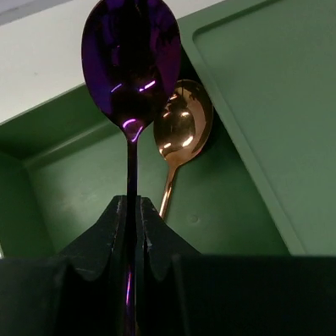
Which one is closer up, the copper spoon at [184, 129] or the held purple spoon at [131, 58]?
I'd say the held purple spoon.

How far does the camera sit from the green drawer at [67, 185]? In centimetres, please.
About 23.7 cm.

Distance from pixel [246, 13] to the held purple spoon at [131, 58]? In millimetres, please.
approx 88 mm

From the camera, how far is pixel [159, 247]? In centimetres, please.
The depth is 8.8 cm.

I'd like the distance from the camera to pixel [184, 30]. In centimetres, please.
That's 17.5 cm.

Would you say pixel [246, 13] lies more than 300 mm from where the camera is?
no

